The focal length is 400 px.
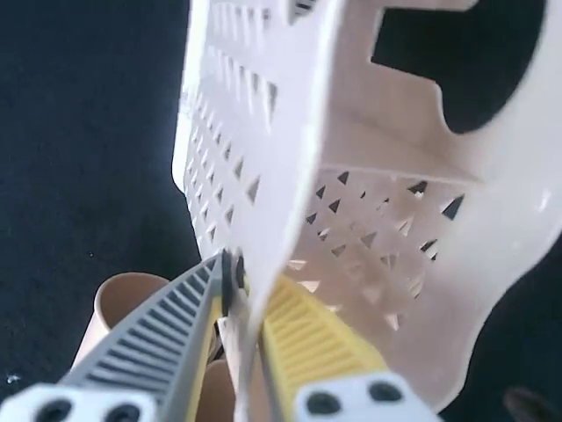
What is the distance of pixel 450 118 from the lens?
9.57 inches

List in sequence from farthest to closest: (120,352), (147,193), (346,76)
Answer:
(147,193) > (346,76) > (120,352)

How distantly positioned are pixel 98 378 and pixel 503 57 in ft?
0.862

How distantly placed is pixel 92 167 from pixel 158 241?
6.7 cm

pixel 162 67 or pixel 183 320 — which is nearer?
pixel 183 320

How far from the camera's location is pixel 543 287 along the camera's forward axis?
24.7 cm

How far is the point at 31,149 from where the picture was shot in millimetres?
279

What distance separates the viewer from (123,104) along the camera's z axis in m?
0.267

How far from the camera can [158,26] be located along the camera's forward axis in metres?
0.258

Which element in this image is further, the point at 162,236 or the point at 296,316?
the point at 162,236

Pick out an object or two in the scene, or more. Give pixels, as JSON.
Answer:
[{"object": "basket", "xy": [368, 202]}]

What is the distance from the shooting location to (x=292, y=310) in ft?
0.348

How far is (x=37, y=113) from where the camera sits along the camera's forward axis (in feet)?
0.905

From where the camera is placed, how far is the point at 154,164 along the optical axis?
0.270 m

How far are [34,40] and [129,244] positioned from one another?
0.507 ft

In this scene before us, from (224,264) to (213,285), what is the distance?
16mm

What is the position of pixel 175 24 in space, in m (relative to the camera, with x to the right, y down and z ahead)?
(-0.062, -0.116, 0.257)

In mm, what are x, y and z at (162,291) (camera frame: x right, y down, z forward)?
(-29, 23, 107)
